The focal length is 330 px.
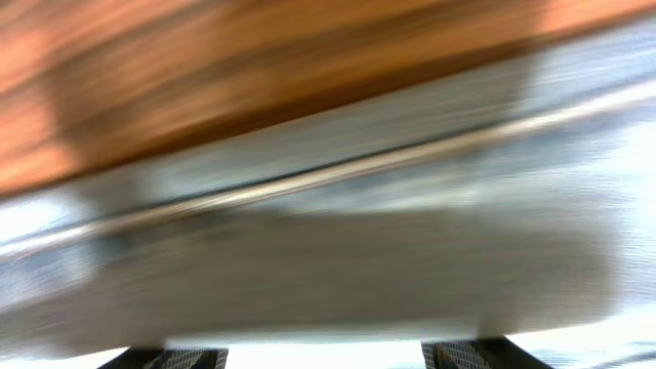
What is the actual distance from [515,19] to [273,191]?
0.154ft

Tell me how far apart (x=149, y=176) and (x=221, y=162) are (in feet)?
0.049

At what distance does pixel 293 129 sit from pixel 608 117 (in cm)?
5.3

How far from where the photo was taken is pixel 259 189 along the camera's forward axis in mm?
63

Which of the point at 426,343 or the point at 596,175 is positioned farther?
the point at 426,343

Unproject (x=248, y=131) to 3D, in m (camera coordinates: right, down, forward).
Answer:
(-0.013, -0.009, 0.057)

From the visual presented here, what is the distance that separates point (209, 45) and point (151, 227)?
1.63 inches

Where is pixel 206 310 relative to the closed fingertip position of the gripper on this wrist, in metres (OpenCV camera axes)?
(-0.028, -0.005, -0.016)

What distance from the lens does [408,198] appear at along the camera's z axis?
0.064 meters

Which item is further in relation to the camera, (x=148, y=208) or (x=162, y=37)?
(x=148, y=208)

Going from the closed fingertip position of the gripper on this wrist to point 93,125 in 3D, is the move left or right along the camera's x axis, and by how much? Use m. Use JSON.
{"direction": "left", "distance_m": 0.039}

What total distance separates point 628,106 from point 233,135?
0.217 feet

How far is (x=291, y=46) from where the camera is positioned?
0.158ft

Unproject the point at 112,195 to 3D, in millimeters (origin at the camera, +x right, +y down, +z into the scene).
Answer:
(-42, 2, 65)

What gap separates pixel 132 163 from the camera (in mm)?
61

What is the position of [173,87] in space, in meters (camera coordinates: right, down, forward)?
(-0.024, -0.015, 0.052)

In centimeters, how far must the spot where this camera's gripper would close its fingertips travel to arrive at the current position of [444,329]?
3.3

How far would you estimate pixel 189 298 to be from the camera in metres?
0.079

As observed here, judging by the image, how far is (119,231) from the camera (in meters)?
0.070

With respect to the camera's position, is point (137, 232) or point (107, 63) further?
point (137, 232)

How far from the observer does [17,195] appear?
0.218ft

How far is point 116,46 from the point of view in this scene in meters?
0.048

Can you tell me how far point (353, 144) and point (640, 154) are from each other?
5.3cm

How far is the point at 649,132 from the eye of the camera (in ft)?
0.189
